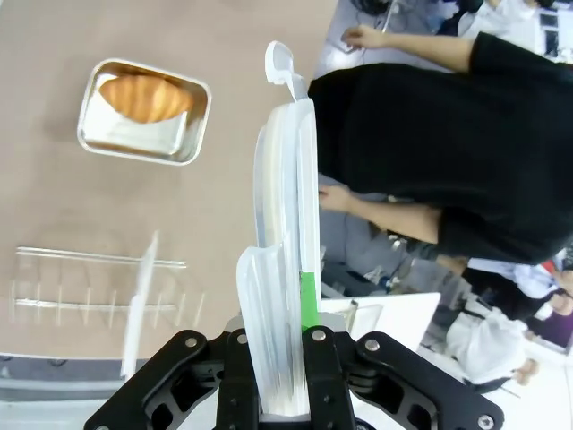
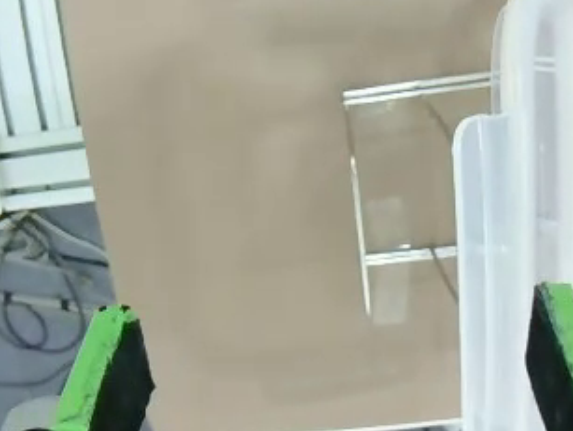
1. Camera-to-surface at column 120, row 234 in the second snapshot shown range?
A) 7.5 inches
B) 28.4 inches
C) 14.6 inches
C) 14.6 inches
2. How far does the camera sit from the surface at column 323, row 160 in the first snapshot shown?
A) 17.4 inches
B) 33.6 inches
B) 33.6 inches
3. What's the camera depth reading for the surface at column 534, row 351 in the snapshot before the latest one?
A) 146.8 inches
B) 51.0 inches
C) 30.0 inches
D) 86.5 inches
D) 86.5 inches
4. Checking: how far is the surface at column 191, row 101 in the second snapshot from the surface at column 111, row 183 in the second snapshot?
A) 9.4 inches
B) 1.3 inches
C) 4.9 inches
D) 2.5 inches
D) 2.5 inches
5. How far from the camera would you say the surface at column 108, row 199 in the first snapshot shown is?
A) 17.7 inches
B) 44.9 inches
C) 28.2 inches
A) 17.7 inches
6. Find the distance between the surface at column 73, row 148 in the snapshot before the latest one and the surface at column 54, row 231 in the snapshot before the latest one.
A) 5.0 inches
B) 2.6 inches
A) 5.0 inches
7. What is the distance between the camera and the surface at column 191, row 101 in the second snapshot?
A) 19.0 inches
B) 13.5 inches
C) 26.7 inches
B) 13.5 inches
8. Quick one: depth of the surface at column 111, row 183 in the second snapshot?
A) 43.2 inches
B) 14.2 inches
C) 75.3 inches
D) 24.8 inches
B) 14.2 inches
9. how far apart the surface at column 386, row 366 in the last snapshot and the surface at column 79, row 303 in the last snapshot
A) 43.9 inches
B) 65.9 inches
A) 43.9 inches
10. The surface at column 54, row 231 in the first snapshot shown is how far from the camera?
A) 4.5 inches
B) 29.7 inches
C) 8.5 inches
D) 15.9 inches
D) 15.9 inches
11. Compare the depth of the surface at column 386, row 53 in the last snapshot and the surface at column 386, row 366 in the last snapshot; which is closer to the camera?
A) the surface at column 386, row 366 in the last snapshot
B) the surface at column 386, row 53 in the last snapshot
B) the surface at column 386, row 53 in the last snapshot
